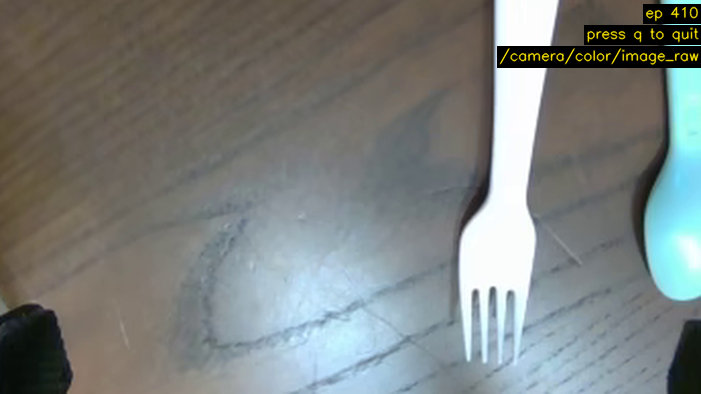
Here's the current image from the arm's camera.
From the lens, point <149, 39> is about 20.4 centimeters away.
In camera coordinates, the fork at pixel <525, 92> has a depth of 20.1 centimeters.
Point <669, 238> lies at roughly 21.6 centimeters from the camera.
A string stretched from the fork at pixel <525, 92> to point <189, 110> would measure 10.6 centimeters.
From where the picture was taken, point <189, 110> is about 21.1 centimeters away.
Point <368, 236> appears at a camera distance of 22.6 centimeters.
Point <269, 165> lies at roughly 21.8 centimeters from the camera.
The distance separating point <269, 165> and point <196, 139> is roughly 2.5 centimeters.
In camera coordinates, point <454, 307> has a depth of 23.5 centimeters.
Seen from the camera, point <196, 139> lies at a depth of 21.5 centimeters.
